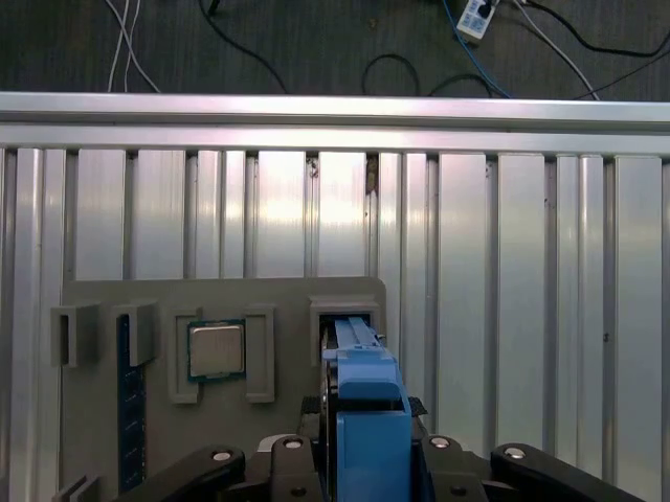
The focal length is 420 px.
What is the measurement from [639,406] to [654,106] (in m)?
0.202

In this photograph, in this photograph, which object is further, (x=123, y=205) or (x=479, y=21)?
(x=479, y=21)

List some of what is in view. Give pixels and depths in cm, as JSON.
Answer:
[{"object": "small square chip", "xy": [217, 348], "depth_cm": 25.4}, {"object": "table", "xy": [523, 263], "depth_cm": 27.7}]

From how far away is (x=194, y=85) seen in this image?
1.124 m

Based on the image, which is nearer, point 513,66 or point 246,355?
point 246,355

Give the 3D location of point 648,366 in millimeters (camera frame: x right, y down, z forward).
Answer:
(212, 74, 275)

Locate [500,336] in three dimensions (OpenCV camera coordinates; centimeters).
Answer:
(11.2, 5.4, 27.5)

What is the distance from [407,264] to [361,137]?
0.090 m

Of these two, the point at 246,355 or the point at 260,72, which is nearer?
the point at 246,355

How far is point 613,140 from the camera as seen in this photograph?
0.276 m

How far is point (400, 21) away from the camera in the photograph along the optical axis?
1.127m

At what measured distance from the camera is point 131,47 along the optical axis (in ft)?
3.692

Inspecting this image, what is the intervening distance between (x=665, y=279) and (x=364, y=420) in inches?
10.69

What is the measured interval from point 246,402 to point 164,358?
58 mm

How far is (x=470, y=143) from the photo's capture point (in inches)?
10.91

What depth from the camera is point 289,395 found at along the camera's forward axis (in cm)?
26.1

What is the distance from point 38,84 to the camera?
1.126 m

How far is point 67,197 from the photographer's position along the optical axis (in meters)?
0.276
